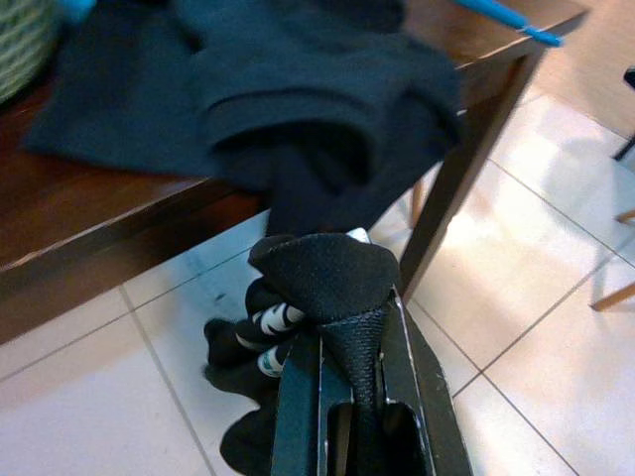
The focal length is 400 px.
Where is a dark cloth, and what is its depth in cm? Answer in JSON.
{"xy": [301, 99], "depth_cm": 20.7}
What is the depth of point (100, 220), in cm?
20.8
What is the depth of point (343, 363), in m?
0.074
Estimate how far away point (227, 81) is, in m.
0.216
